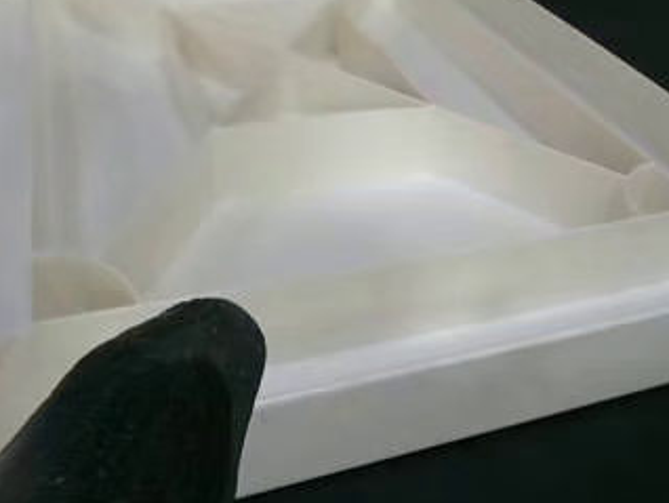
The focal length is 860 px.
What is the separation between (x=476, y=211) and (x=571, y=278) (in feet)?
0.242

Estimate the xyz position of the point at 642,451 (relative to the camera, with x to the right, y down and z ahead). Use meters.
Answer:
(0.094, 0.062, 0.254)

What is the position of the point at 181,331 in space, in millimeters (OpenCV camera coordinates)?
(-15, 8, 89)

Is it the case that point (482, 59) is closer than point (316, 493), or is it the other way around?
point (316, 493)

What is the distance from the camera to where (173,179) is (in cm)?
34.7

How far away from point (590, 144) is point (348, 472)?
0.212m

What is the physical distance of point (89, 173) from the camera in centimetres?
38.1

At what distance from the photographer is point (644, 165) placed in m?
0.328

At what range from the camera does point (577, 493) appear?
242 mm

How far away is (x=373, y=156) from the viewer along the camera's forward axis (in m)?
0.379

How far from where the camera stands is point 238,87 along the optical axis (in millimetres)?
423

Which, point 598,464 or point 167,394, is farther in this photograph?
point 598,464

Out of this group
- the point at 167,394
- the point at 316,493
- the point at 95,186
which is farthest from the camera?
the point at 95,186

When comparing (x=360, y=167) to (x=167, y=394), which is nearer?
(x=167, y=394)

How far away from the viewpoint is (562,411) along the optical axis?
0.268 m

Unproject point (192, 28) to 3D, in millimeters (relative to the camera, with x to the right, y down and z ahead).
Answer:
(-73, -117, 466)

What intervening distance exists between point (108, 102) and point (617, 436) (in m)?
0.299

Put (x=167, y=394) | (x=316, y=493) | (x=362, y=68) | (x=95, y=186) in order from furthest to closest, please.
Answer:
(x=362, y=68) > (x=95, y=186) > (x=316, y=493) > (x=167, y=394)

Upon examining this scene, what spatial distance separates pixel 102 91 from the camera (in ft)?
1.496

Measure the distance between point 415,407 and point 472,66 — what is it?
28.5 centimetres

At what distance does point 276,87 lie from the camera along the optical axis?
417 millimetres

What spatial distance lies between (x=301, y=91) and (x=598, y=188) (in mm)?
158

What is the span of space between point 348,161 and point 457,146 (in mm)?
48
